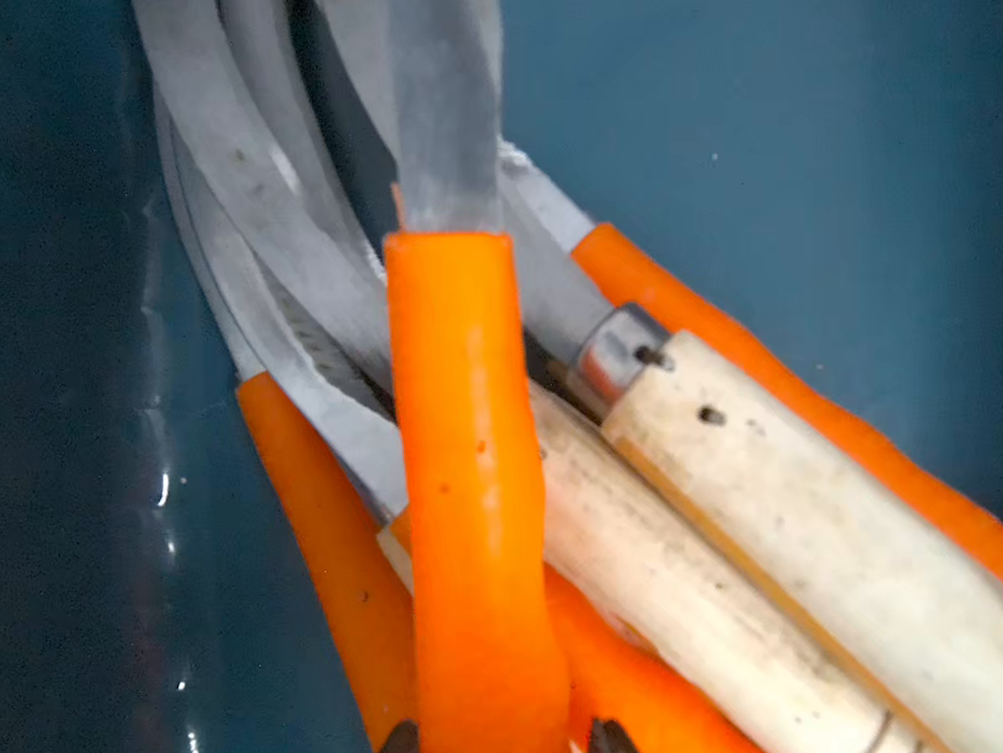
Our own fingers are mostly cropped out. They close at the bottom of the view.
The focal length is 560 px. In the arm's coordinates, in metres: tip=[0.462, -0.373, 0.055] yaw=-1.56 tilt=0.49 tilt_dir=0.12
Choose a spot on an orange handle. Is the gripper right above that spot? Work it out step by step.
Orange handle: pixel (623, 270)
Where the gripper would land: (504, 737)
Offset right in the image ~ 0.022 m
Offset up in the image ~ 0.077 m
Image right, in the arm's axes = (cos(yaw), sin(yaw)) = (cos(-1.56), sin(-1.56)) = (0.011, -1.000)
Image up, in the arm's axes = (-sin(yaw), cos(yaw)) = (1.000, 0.011)
Move = offset right * image right + offset up * image up = 0.022 * (0.011, -1.000) + 0.077 * (1.000, 0.011) = (0.077, -0.021) m
Target = tip + move = (0.462, -0.373) + (0.077, -0.021) = (0.539, -0.394) m
Length of the move = sqrt(0.077**2 + (-0.021)**2) = 0.080 m
Lined up (within 0.02 m)? 0.080 >= 0.02, so no
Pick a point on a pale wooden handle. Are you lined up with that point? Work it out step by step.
Pale wooden handle: pixel (618, 542)
Where the gripper would land: (504, 737)
Offset right in the image ~ 0.019 m
Offset up in the image ~ 0.032 m
Image right, in the arm's axes = (cos(yaw), sin(yaw)) = (cos(-1.56), sin(-1.56)) = (0.011, -1.000)
Image up, in the arm's axes = (-sin(yaw), cos(yaw)) = (1.000, 0.011)
Move = offset right * image right + offset up * image up = 0.019 * (0.011, -1.000) + 0.032 * (1.000, 0.011) = (0.032, -0.019) m
Target = tip + move = (0.462, -0.373) + (0.032, -0.019) = (0.494, -0.392) m
Length of the move = sqrt(0.032**2 + (-0.019)**2) = 0.037 m
Lined up (within 0.02 m)? 0.037 >= 0.02, so no
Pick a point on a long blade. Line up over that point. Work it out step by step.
Long blade: pixel (238, 158)
Where the gripper would land: (504, 737)
Offset right in the image ~ -0.052 m
Offset up in the image ~ 0.099 m
Image right, in the arm's axes = (cos(yaw), sin(yaw)) = (cos(-1.56), sin(-1.56)) = (0.011, -1.000)
Image up, in the arm's axes = (-sin(yaw), cos(yaw)) = (1.000, 0.011)
Move = offset right * image right + offset up * image up = -0.052 * (0.011, -1.000) + 0.099 * (1.000, 0.011) = (0.098, 0.053) m
Target = tip + move = (0.462, -0.373) + (0.098, 0.053) = (0.560, -0.320) m
Length of the move = sqrt(0.098**2 + 0.053**2) = 0.111 m
Lined up already (within 0.02 m)? 0.111 >= 0.02, so no
